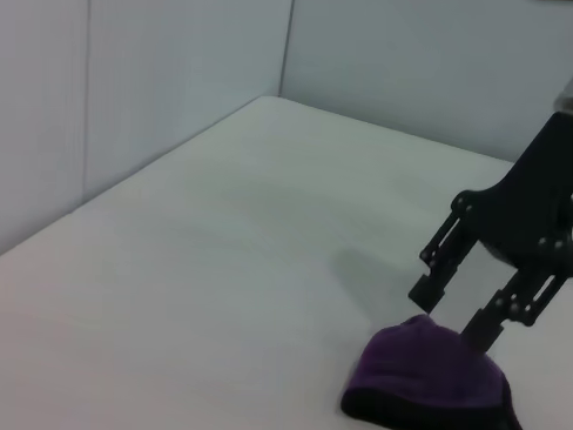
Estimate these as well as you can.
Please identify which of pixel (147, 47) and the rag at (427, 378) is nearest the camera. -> rag at (427, 378)
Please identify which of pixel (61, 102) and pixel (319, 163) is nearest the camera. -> pixel (61, 102)
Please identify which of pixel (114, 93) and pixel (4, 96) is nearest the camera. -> pixel (4, 96)
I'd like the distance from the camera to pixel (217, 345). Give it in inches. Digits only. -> 17.7
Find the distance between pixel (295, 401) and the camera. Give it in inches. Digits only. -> 16.6
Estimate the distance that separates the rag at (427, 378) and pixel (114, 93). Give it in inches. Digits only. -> 12.5
